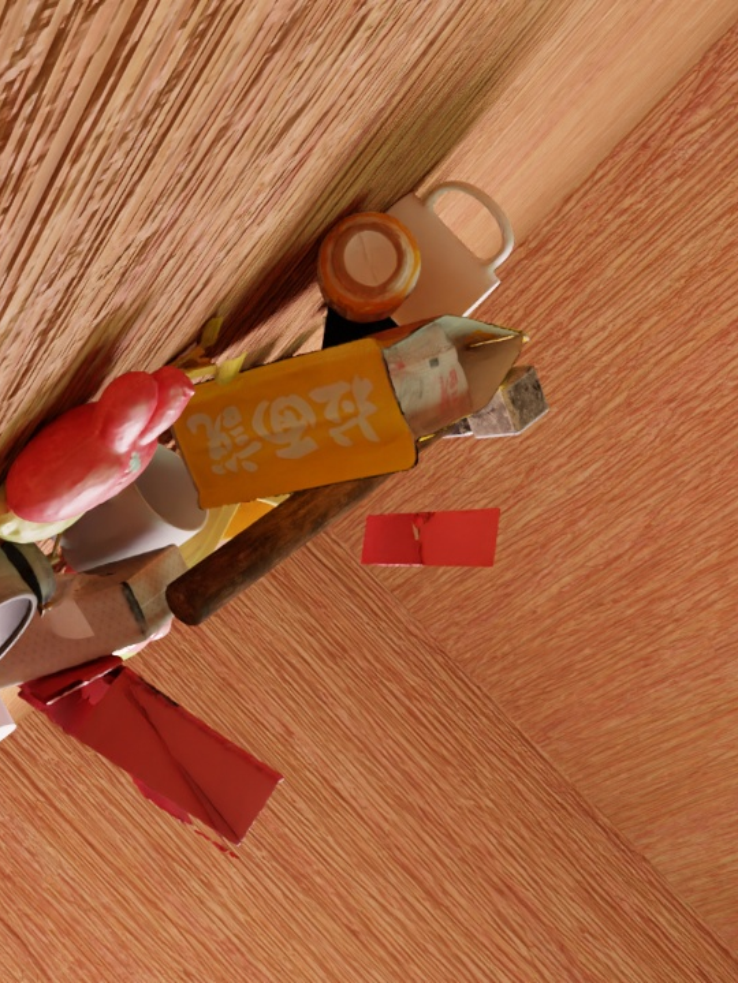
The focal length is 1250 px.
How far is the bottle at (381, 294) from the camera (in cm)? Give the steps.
Edge pixels: (368, 212), (368, 322)
Real span ≈ 7.1 cm
Span in the image = 322 - 212 = 110 px
Depth = focal length * real span / span in the image = 1250 * 7.1 / 110 = 80.7 cm
